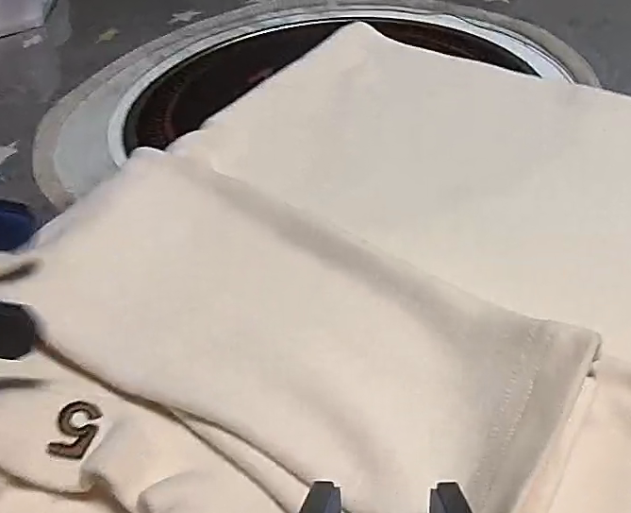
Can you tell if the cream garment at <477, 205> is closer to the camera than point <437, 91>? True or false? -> True
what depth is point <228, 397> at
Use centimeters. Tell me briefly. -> Looking through the camera, point <228, 397> is about 20.4 centimeters away.
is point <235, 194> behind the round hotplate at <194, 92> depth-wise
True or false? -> False
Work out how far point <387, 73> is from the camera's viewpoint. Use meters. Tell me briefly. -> The distance from the camera to point <387, 73> is 0.391 meters.
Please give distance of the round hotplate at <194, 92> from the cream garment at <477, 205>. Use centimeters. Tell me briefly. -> Straight-line distance, the round hotplate at <194, 92> to the cream garment at <477, 205>: 20.5 centimeters.
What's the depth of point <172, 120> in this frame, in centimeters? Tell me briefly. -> From where the picture was taken, point <172, 120> is about 38.6 centimeters away.
